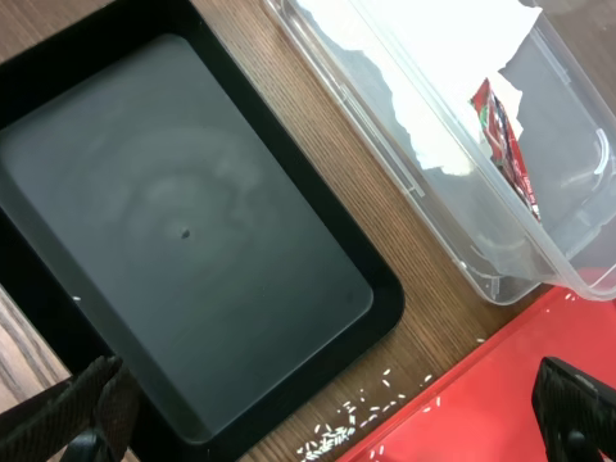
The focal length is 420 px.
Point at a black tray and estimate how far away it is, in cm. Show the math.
Location: (122, 235)
Edge pixels: (25, 53), (293, 410)
Apparent size = √((293 - 25)² + (410 - 53)²) = 446 px
True size ≈ 28.3 cm
Depth = focal length · true size / apparent size = 420 · 28.3 / 446 = 26.7 cm
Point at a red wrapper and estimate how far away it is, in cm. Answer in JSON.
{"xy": [507, 155], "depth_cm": 27.2}
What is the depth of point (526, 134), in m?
0.346
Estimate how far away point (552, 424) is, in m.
0.087
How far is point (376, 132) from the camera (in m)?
0.322
